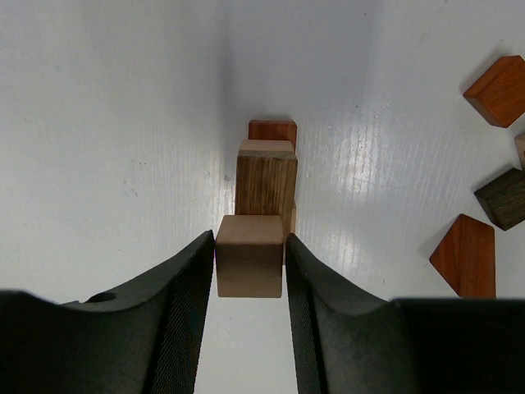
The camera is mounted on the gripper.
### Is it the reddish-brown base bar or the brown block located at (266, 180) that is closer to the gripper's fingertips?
The brown block

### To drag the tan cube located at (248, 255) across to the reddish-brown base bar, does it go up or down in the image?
Up

